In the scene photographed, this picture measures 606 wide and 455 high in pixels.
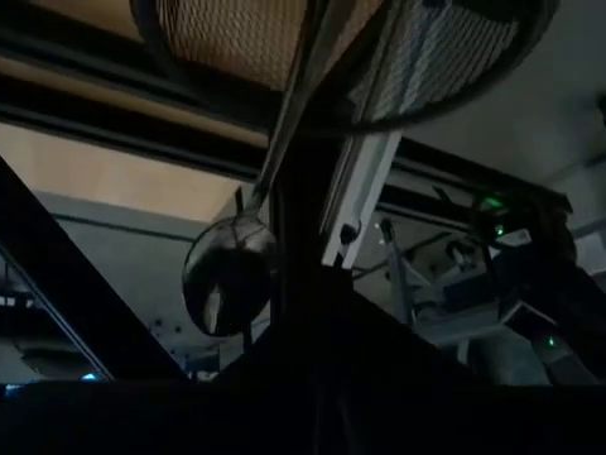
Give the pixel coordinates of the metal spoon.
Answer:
[229, 271]

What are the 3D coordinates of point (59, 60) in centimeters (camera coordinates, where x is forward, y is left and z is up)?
(19.4, 11.8, 8.1)

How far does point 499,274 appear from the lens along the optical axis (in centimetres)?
38.3

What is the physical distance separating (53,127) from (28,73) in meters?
0.029

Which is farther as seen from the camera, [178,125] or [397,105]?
[178,125]

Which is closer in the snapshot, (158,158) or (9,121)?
(9,121)

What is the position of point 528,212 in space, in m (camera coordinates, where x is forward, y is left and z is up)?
(0.362, -0.198, 0.013)

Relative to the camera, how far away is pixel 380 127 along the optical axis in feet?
0.638

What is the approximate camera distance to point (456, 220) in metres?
0.368

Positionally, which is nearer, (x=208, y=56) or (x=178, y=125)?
(x=208, y=56)

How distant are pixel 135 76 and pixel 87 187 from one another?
0.518 feet

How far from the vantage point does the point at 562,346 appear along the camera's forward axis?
329 millimetres

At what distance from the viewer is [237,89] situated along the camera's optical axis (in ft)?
0.750

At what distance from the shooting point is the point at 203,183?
332 millimetres

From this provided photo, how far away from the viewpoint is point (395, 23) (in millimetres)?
187

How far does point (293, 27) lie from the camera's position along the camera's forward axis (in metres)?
0.208

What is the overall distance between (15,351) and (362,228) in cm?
61.2

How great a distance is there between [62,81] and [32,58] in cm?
3.1
